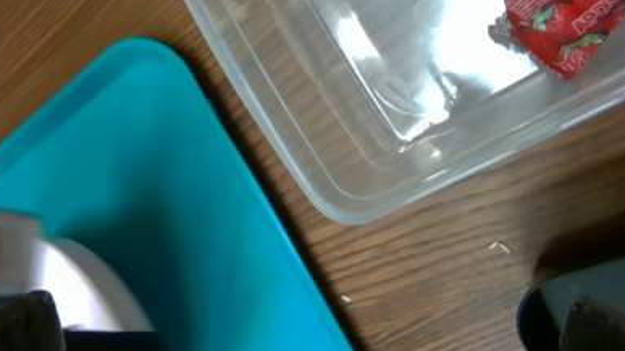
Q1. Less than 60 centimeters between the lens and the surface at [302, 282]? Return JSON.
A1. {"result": true}

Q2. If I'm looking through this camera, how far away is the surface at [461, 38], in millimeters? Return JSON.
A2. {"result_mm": 267}

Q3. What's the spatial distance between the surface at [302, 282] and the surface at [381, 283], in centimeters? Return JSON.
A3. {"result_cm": 5.1}

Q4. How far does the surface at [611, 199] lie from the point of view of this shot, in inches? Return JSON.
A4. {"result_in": 10.3}

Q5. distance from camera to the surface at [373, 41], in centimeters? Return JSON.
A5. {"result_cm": 28.5}

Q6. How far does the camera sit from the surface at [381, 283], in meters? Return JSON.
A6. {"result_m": 0.321}

